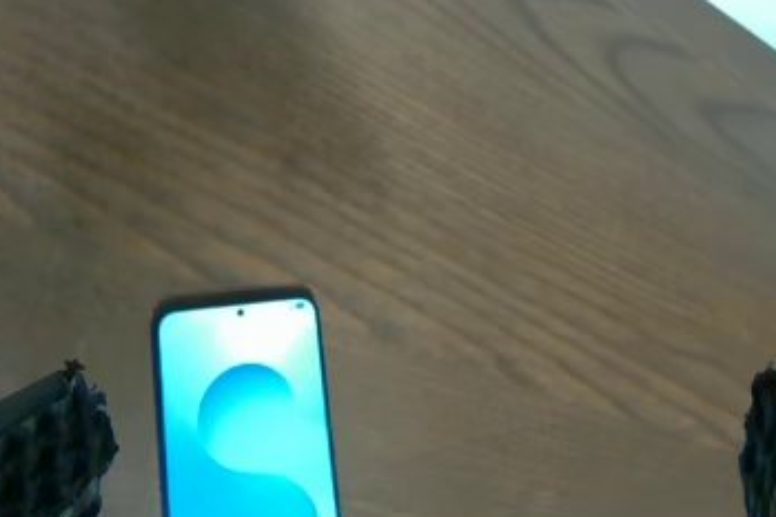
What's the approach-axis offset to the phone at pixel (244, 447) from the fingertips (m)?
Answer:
Approx. 0.155m
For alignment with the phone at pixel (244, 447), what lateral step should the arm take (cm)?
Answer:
8.1cm left
